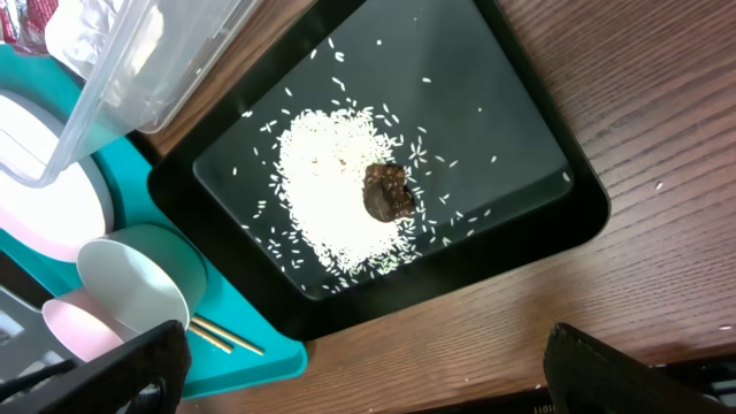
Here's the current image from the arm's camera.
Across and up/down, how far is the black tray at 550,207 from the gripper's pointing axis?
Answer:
Right 12.0 cm, then down 3.0 cm
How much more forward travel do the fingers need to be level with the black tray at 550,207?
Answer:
14.8 cm
